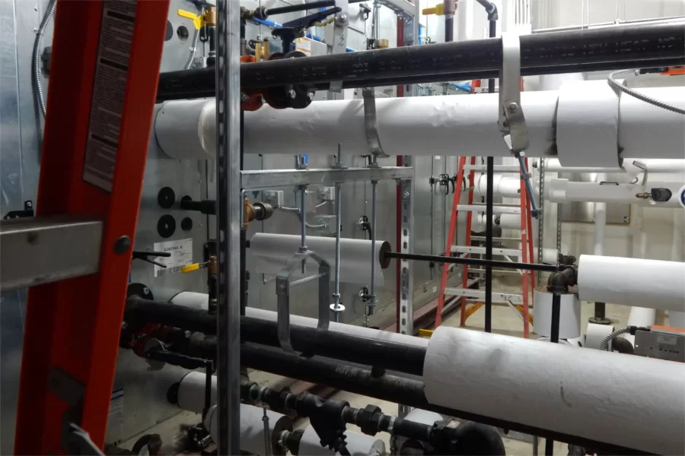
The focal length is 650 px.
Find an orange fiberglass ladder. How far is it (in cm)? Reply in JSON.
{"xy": [481, 250], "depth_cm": 389.5}
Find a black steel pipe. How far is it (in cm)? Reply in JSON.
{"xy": [489, 188], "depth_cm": 249.4}
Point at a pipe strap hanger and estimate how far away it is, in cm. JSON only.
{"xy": [513, 109], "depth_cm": 157.4}
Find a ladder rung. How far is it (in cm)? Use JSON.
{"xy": [482, 295], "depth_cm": 361.0}
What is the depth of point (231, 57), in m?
1.549
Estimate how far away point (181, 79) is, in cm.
194.9
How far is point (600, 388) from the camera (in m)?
1.614
